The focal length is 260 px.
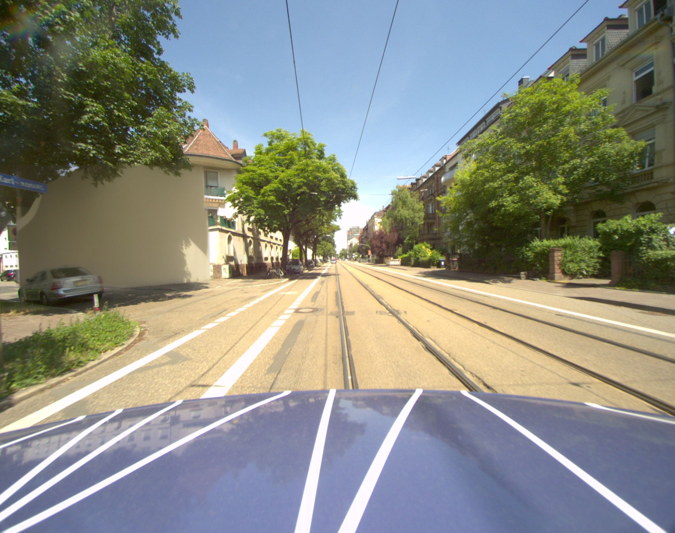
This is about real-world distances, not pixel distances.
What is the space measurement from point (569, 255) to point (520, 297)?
6766mm

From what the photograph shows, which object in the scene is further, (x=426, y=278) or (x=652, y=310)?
(x=426, y=278)

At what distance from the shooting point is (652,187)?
13929 millimetres

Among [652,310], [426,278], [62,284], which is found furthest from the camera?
[426,278]

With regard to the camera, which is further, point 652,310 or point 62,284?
point 62,284

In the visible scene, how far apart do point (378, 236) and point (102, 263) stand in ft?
159

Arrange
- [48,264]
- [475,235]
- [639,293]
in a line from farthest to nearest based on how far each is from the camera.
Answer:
[48,264] > [475,235] > [639,293]

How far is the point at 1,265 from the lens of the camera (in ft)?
147

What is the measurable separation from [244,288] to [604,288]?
17.0m

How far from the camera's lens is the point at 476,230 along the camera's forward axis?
18315mm

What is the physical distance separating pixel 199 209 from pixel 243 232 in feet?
14.0

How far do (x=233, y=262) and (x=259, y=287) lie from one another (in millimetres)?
7273

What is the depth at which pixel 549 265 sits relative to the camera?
13550 mm

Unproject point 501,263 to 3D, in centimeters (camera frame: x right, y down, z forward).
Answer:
(1121, -20, 1770)

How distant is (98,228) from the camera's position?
28133mm

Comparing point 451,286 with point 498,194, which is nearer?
point 451,286

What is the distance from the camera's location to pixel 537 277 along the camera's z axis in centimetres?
1377

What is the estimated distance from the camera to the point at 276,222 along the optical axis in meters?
18.4

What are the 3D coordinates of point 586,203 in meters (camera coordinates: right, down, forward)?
(16.91, -4.32, 17.62)

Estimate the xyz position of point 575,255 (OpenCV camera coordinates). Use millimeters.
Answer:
(12019, -582, 13125)

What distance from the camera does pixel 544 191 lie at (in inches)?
494

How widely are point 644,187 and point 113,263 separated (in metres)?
43.1

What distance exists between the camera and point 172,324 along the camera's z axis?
7.30 metres
